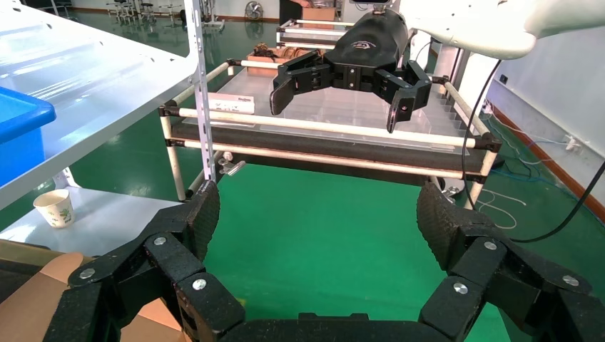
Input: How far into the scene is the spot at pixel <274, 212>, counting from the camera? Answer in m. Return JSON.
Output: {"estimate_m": 0.718}
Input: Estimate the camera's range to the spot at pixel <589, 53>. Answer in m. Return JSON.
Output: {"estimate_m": 2.107}
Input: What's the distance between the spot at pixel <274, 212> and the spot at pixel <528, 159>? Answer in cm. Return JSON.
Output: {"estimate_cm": 258.9}
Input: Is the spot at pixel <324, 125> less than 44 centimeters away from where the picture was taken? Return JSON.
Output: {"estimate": false}
